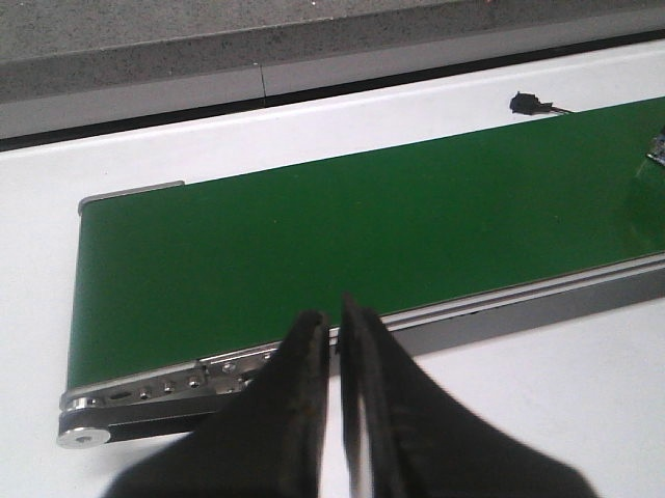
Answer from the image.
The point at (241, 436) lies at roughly 6 cm from the camera.
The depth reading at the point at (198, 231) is 37 cm.
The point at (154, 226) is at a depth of 37 cm.
